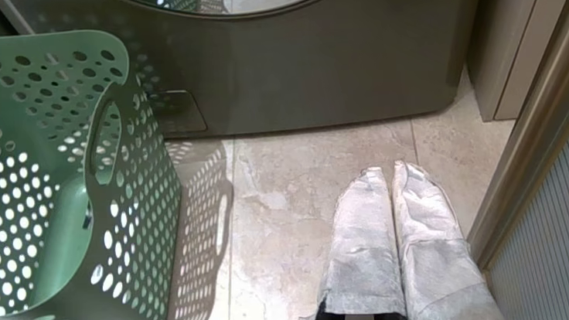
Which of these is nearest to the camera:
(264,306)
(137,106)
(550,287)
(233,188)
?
(550,287)

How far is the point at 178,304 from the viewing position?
805 mm

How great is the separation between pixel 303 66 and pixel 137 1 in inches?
9.77

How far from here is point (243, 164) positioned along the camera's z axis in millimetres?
927

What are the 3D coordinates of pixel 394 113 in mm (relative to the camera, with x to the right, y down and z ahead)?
(202, -85, 896)

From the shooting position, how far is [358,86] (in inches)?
32.74

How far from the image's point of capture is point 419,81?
83.2 cm

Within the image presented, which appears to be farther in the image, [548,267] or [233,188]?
[233,188]

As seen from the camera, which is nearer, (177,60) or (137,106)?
(137,106)

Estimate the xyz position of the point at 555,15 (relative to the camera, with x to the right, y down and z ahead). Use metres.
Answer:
(0.388, -0.208, 0.684)

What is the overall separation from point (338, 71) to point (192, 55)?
22.2 centimetres

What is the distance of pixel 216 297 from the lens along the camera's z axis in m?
0.801

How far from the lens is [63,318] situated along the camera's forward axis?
0.555 metres

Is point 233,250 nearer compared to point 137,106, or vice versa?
point 137,106

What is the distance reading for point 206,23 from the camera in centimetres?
72.6

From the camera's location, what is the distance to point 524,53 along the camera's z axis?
0.744 meters

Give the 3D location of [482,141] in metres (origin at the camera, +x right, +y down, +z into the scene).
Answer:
(0.362, -0.036, 0.878)

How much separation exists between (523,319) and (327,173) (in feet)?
1.463

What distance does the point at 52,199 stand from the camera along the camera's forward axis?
900 millimetres

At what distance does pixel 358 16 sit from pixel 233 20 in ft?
0.574

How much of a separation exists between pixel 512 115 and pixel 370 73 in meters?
0.288

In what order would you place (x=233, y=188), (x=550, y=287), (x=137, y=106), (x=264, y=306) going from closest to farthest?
(x=550, y=287) → (x=137, y=106) → (x=264, y=306) → (x=233, y=188)

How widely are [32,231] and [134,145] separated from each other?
30.6cm
